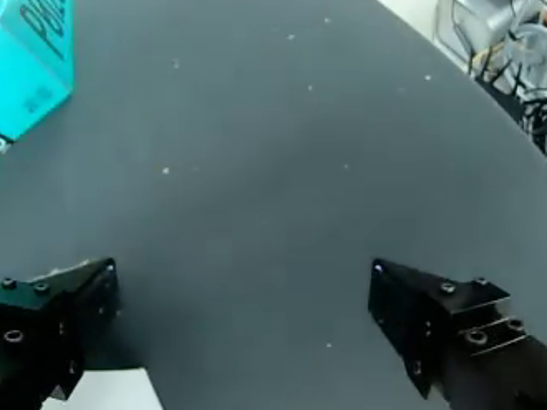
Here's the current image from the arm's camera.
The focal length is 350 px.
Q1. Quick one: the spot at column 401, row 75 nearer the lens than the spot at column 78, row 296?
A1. No

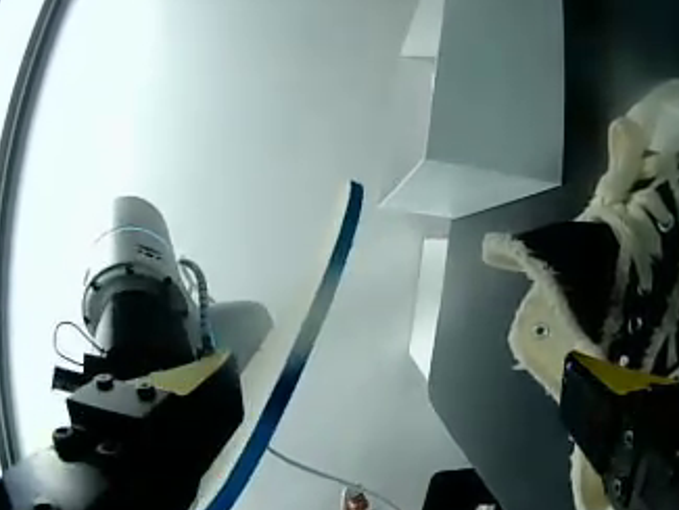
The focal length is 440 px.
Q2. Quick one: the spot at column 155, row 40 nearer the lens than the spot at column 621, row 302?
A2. No

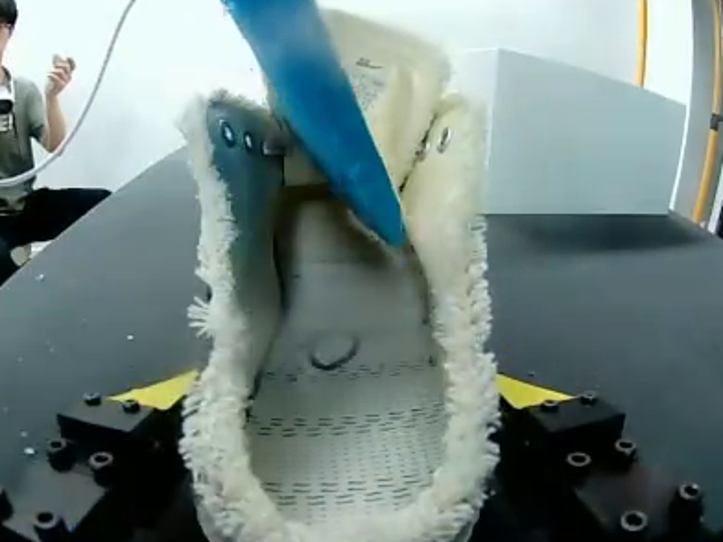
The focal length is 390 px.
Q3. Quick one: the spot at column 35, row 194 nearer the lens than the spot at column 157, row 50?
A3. Yes

